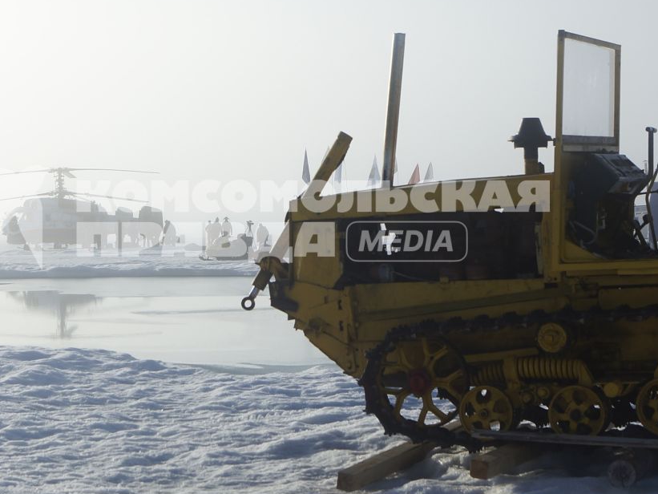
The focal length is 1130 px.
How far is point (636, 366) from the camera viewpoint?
23.4 ft

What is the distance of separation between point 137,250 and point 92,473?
56438mm

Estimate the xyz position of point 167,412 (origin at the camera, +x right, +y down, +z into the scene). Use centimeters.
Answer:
(-143, 146, 991)

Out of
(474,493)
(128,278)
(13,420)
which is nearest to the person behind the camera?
(474,493)

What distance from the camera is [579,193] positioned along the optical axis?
744cm

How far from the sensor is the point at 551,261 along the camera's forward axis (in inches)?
278

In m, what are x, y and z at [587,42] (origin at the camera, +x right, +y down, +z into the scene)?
(1.69, -1.35, 7.56)

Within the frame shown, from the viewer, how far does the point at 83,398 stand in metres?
10.5

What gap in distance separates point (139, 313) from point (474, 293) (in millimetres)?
15046

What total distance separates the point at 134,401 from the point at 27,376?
1618 mm

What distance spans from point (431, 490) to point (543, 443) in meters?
0.89

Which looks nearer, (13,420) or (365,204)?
(365,204)

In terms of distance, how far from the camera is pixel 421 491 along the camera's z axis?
697 centimetres

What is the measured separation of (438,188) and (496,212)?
16.9 inches

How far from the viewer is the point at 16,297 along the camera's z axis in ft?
87.6

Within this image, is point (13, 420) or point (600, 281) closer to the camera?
point (600, 281)

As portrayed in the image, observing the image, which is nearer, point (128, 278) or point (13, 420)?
point (13, 420)

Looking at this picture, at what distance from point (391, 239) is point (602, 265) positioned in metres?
1.37

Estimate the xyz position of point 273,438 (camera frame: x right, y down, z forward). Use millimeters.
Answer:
(-437, 1491, 8820)

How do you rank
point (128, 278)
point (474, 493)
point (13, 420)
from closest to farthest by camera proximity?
point (474, 493) → point (13, 420) → point (128, 278)

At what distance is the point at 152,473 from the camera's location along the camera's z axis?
7520 millimetres

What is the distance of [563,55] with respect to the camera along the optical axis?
23.8 ft

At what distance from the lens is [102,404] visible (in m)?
10.2
